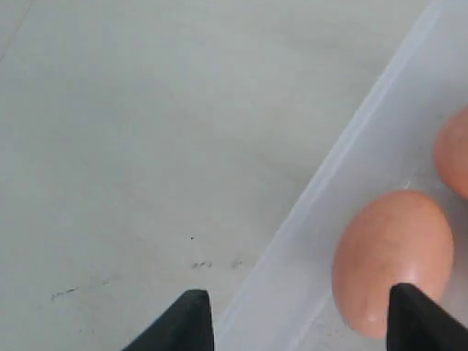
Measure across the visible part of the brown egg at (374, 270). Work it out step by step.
Actual size ≈ 5.0 cm
Opposite edges: (335, 298), (447, 221)
Size in pixels = sqrt((447 - 335)^2 + (298 - 221)^2) = 136 px
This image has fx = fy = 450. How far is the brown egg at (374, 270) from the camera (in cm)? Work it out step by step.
Depth = focal length * actual size / size in pixels = 450 * 5.0 / 136 = 16.5 cm
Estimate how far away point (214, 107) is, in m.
0.29
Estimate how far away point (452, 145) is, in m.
0.16
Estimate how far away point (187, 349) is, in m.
0.10
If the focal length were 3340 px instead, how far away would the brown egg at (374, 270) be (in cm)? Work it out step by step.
Depth = focal length * actual size / size in pixels = 3340 * 5.0 / 136 = 122.8 cm
